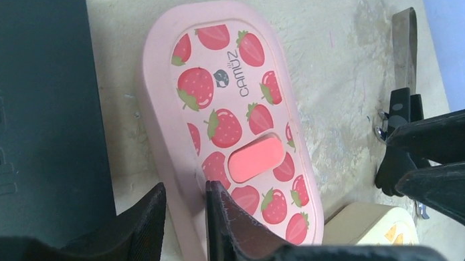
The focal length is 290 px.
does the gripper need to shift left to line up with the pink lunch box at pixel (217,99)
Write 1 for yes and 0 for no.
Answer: 0
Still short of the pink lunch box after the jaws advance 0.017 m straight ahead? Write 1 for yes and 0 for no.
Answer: 1
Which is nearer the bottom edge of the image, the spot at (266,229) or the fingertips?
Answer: the spot at (266,229)
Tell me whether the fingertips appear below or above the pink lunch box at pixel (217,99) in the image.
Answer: below
